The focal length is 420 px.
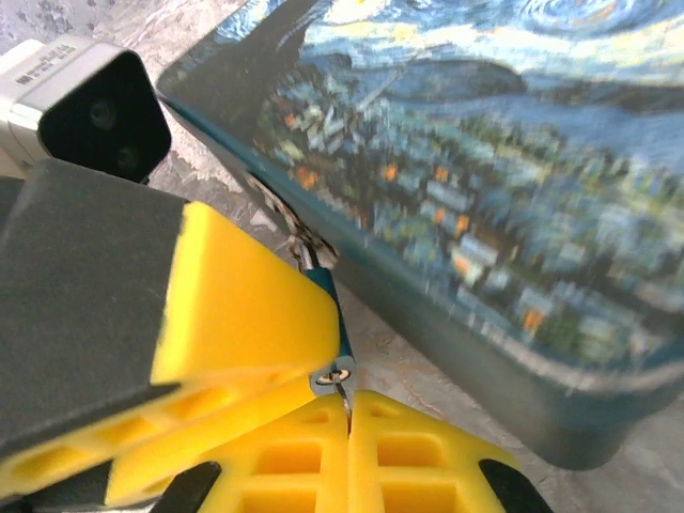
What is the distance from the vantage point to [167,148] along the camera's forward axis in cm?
15.4

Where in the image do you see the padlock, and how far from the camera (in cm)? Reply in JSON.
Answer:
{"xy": [335, 321], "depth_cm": 9.1}

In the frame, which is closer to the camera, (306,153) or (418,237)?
(418,237)

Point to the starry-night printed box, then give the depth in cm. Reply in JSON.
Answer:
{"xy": [481, 193], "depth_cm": 8.1}

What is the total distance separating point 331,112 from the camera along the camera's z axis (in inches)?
3.96

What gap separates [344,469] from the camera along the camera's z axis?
0.062 meters

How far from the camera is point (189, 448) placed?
0.094 metres

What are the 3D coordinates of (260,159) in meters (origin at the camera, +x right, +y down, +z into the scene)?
(-0.021, -0.025, 0.105)

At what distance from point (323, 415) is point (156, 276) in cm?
4.0

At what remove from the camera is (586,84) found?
83mm

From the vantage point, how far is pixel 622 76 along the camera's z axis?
8.1cm

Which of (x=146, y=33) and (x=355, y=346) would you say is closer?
(x=355, y=346)

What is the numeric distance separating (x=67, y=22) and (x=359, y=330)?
716 millimetres

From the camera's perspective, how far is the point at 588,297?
0.065 meters

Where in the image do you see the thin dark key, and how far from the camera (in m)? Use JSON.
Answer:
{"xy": [344, 398], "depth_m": 0.087}

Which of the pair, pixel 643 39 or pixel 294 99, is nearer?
pixel 643 39

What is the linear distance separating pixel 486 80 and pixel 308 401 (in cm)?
8.3

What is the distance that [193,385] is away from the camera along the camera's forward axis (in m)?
0.065

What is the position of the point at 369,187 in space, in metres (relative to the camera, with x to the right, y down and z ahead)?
(0.005, -0.014, 0.086)
